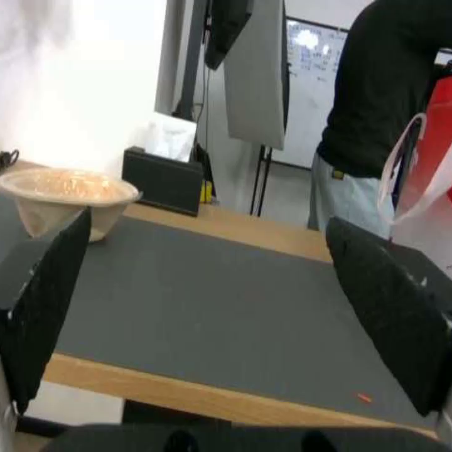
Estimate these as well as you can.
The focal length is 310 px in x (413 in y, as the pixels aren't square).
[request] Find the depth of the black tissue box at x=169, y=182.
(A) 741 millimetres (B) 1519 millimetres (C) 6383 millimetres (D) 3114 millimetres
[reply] A
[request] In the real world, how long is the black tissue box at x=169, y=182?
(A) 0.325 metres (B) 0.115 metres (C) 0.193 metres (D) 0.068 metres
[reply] C
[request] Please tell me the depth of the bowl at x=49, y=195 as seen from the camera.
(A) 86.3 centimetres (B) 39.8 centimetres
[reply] B
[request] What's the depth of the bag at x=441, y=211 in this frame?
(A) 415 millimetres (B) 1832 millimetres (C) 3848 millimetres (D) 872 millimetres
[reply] A
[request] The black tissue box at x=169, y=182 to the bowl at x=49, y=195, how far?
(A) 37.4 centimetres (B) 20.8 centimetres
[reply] A
